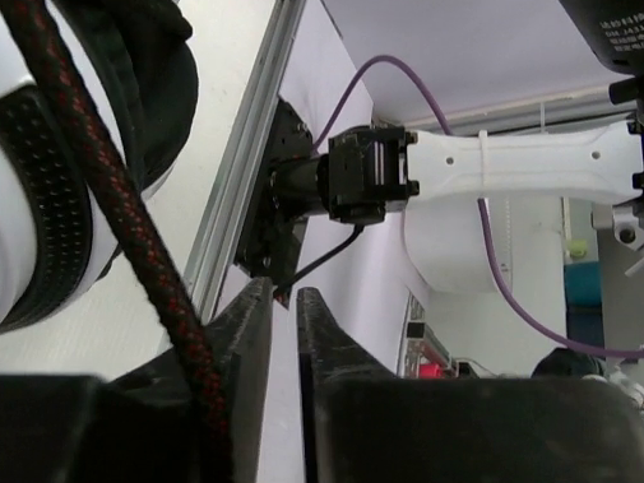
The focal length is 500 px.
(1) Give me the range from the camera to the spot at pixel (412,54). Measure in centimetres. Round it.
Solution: Depth: 71 centimetres.
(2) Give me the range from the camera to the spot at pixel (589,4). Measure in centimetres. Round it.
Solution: Depth: 17 centimetres.
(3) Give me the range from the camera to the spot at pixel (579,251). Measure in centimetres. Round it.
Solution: Depth: 236 centimetres.
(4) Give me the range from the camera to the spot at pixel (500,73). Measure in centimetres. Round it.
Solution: Depth: 72 centimetres.
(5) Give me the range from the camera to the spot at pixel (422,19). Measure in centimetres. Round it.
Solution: Depth: 66 centimetres.
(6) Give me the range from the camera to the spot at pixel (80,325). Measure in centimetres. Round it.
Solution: Depth: 32 centimetres.
